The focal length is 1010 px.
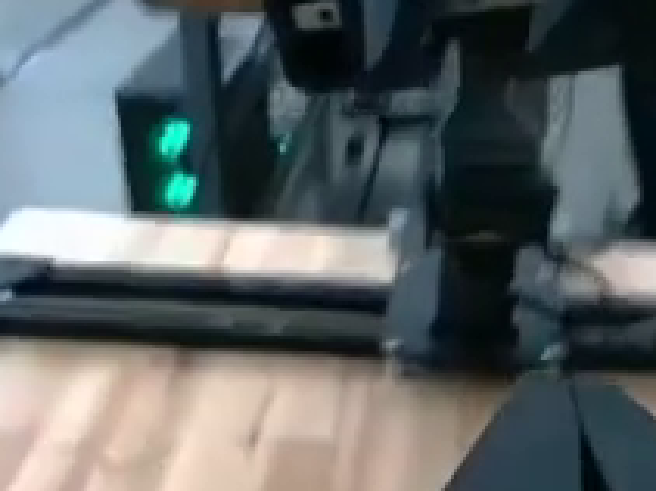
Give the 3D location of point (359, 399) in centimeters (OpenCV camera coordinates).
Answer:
(2.3, 10.2, 67.2)

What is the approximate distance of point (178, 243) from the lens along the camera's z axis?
83.7 cm

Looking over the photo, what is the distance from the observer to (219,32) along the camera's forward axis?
1787mm

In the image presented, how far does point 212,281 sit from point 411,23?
43.1cm

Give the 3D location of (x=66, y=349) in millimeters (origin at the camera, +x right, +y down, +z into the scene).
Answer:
(-178, 73, 736)

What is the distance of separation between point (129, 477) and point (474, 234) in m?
0.258

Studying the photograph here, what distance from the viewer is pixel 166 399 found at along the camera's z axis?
68.2 centimetres

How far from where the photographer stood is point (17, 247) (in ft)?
2.721

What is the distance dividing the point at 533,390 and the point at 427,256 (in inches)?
26.43

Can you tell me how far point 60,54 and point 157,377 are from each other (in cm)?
350.5

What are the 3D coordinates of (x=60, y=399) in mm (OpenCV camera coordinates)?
(-170, 100, 686)

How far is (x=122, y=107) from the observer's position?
85.29 inches

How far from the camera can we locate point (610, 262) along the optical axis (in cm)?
78.7

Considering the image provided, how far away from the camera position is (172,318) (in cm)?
73.9

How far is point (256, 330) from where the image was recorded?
2.386ft

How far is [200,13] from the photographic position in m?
1.712
